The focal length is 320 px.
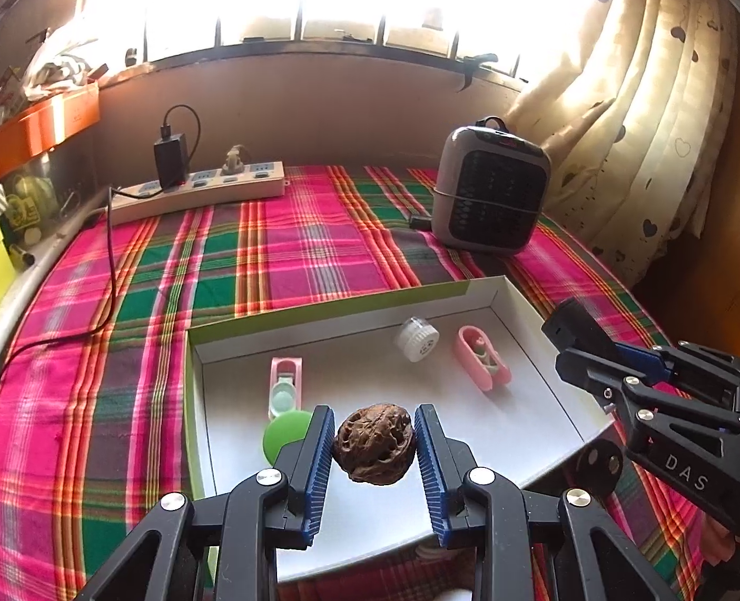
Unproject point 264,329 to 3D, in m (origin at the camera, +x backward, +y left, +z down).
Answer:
(-0.195, 0.066, 0.017)

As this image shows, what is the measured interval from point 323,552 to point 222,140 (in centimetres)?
58.5

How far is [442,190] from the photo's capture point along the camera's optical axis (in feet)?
0.990

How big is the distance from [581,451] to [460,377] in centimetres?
9.9

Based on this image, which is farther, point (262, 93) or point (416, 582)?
point (262, 93)

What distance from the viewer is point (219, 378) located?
0.616ft

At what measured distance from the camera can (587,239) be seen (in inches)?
25.52

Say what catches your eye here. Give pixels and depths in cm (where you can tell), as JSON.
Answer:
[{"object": "green disc", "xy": [285, 438]}, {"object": "brown walnut", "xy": [375, 443], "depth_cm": 9.5}, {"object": "white shallow box", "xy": [531, 426], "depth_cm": 18.7}, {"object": "white round cap", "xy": [415, 338], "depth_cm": 20.1}, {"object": "pink-green plaid cloth", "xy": [288, 258], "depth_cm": 29.1}]

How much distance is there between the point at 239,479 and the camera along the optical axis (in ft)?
0.467

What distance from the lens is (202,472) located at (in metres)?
0.126

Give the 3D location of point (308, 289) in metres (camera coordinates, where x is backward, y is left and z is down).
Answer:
(-0.261, 0.050, -0.009)

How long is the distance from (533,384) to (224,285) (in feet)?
0.845

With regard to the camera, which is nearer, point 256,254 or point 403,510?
point 403,510

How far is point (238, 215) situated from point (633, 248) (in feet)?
3.064

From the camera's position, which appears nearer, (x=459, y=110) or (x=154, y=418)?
(x=154, y=418)

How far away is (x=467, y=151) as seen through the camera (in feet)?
0.882

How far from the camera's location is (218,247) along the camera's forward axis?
0.971 feet

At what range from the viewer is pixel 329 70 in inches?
17.48
